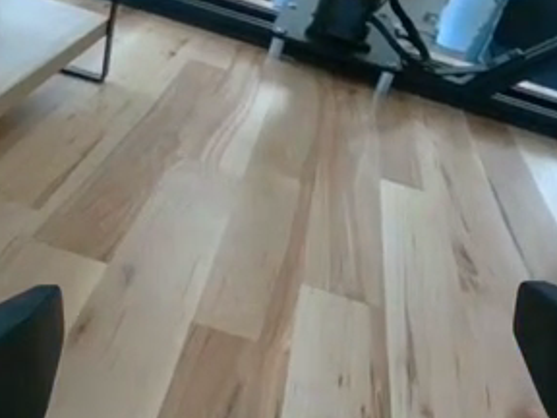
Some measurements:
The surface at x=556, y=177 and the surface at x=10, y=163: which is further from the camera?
the surface at x=556, y=177
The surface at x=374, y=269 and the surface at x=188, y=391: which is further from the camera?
the surface at x=374, y=269
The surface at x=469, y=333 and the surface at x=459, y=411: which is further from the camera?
the surface at x=469, y=333
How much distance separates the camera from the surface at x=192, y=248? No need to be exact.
0.31 meters
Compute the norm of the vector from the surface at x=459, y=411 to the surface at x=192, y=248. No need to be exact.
0.14 meters
